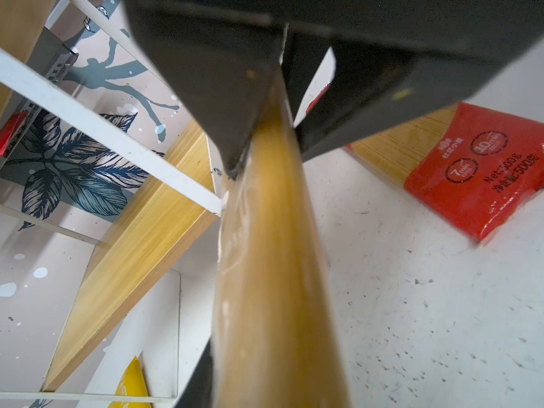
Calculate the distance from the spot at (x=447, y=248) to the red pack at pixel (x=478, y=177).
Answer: 2.2 inches
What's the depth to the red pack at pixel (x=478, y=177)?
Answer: 7.3 inches
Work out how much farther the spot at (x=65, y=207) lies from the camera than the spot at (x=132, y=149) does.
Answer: 14.7 inches
